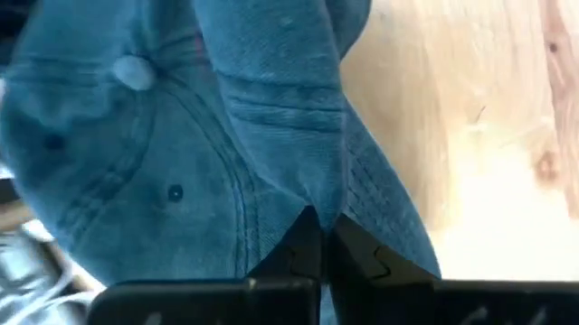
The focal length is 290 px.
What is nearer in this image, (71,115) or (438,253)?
(71,115)

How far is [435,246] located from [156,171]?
0.174m

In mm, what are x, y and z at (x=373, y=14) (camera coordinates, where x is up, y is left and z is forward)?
(80, -43, 154)

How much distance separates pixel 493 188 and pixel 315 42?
0.130 metres

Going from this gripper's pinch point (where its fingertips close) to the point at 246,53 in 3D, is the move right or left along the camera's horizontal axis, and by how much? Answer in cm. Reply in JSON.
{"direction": "left", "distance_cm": 2.7}

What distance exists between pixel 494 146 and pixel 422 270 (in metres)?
0.126

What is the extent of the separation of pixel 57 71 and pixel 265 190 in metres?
0.131

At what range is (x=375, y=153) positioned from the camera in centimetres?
11.7

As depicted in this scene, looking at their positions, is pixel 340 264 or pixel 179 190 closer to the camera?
pixel 340 264

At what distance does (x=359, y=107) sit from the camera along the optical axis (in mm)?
174

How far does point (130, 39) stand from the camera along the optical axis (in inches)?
5.84

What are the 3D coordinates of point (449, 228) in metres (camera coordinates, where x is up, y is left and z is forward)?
(-0.039, -0.097, 0.180)

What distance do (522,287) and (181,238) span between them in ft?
0.455

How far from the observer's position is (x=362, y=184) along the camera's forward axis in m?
0.114

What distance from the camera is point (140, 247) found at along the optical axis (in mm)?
144

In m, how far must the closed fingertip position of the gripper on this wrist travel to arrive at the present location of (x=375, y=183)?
0.027

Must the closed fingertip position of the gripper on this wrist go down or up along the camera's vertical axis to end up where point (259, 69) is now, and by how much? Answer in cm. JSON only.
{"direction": "up", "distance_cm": 5.6}

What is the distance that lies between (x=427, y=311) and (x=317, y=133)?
7.8 centimetres

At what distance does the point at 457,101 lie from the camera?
154 mm

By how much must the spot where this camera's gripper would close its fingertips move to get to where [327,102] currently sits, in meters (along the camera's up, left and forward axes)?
(0.043, -0.003, 0.000)

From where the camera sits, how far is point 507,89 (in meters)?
0.144

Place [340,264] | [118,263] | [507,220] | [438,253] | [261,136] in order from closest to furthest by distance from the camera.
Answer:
[340,264] < [261,136] < [118,263] < [507,220] < [438,253]

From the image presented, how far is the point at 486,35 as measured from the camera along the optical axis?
0.457 feet

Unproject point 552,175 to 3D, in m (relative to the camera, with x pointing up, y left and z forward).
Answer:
(-0.005, -0.134, 0.149)

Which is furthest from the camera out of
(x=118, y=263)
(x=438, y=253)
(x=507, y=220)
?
(x=438, y=253)

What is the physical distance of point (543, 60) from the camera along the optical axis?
5.30 inches

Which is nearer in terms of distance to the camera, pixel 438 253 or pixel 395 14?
pixel 395 14
